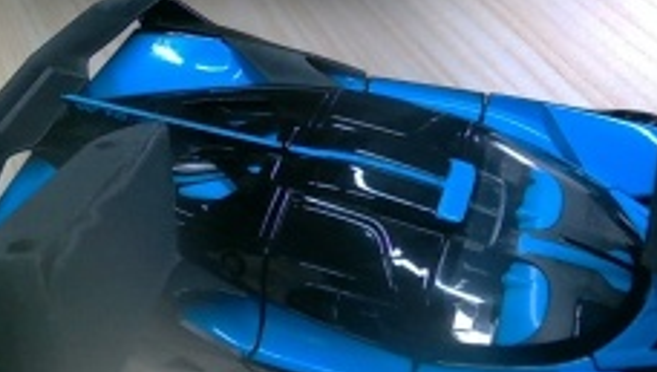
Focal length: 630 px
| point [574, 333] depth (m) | 0.092 |
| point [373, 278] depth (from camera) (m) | 0.096 |
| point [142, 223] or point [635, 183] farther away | point [635, 183] |
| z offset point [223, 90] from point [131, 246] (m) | 0.046 |
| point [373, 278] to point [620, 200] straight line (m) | 0.045 |
